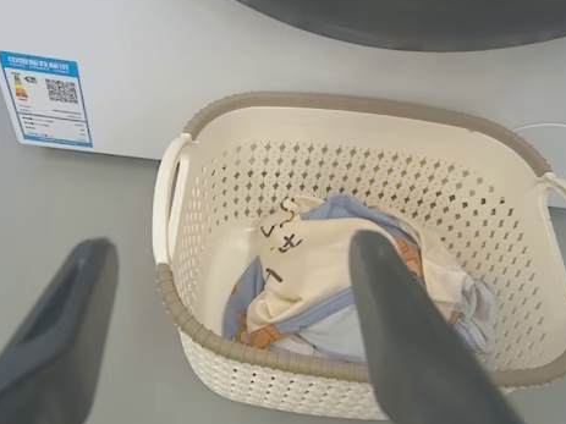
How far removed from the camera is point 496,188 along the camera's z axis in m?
0.49

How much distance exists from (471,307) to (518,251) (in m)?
0.06

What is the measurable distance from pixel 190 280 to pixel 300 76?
17.4cm

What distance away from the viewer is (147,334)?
48.6 cm

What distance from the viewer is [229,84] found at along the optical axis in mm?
472

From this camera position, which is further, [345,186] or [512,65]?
[345,186]

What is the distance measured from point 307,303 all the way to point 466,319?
0.499 feet

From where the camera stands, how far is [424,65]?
17.61 inches

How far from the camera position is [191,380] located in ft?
1.54

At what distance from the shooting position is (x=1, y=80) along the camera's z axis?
48.1cm

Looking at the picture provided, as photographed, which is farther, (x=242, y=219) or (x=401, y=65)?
(x=242, y=219)

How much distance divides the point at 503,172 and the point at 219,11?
0.25m

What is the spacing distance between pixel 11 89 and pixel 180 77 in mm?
148

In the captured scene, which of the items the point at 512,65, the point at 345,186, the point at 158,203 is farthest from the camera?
the point at 345,186

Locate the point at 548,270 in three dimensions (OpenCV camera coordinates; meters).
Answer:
(0.182, 0.040, 0.438)

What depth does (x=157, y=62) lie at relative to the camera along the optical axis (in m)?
0.45

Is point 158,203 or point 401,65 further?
point 401,65

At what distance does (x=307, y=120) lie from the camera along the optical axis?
480 mm

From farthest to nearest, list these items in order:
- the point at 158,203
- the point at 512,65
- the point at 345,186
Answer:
the point at 345,186, the point at 512,65, the point at 158,203

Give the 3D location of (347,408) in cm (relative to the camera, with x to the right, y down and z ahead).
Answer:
(4.2, 13.2, 42.9)

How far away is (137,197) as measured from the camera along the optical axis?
0.56 m

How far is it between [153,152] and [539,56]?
1.078 feet

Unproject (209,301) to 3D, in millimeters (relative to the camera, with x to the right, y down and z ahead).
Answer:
(-60, 71, 494)
